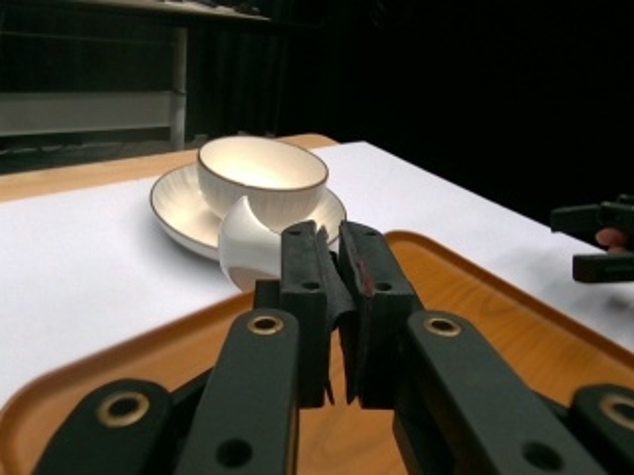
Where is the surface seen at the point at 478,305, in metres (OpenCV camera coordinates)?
(0.138, 0.059, 0.379)

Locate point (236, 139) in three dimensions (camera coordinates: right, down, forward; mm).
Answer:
(-77, -93, 405)

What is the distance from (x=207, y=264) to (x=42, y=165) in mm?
1809

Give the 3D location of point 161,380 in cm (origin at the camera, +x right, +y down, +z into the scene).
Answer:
(-9.1, 8.4, 24.5)

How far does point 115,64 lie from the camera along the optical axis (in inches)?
67.62

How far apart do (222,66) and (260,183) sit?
209.8 centimetres

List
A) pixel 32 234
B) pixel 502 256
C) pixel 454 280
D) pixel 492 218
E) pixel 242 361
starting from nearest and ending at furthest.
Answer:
pixel 242 361
pixel 32 234
pixel 454 280
pixel 502 256
pixel 492 218

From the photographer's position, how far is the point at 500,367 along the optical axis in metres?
0.063

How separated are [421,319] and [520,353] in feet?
0.996

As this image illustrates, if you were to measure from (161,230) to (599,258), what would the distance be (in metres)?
0.357

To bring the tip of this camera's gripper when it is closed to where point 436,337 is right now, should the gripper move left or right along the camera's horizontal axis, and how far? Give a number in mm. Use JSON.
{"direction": "right", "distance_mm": 18}

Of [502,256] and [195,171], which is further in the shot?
[502,256]

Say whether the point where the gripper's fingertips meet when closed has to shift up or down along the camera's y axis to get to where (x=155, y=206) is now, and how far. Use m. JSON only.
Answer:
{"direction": "up", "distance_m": 0.034}

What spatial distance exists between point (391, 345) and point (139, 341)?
0.714ft

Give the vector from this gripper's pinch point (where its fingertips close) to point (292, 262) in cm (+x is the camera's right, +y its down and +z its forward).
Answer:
(-0.7, -0.2, -2.3)

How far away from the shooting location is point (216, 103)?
2357mm

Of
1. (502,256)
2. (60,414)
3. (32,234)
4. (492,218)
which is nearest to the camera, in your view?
(60,414)

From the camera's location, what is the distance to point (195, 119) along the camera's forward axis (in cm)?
231.6

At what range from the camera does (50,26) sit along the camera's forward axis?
1.498 m

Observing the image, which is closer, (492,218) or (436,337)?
(436,337)

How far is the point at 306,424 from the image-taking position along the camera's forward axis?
24.3cm

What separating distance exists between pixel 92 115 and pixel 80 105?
0.057 meters

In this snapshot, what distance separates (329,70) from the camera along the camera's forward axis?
4.489 feet

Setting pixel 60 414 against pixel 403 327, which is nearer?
pixel 403 327

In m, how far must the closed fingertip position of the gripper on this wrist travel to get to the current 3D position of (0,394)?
0.213

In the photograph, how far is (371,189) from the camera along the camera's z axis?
55.5 cm

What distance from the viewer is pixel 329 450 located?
0.234 meters
